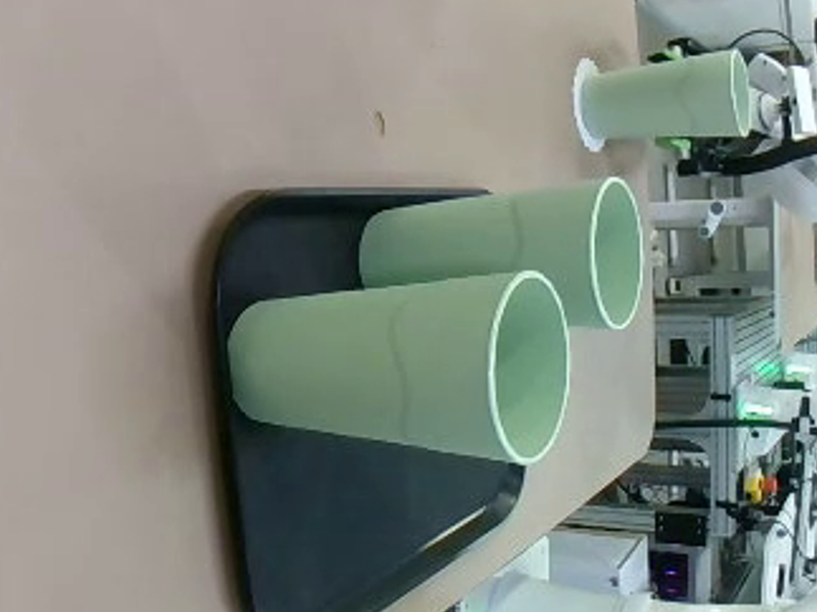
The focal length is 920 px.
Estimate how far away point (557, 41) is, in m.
0.813
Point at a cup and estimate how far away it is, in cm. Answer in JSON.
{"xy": [575, 233], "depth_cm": 47.1}
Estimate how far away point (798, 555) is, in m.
2.805
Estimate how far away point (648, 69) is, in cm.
83.4
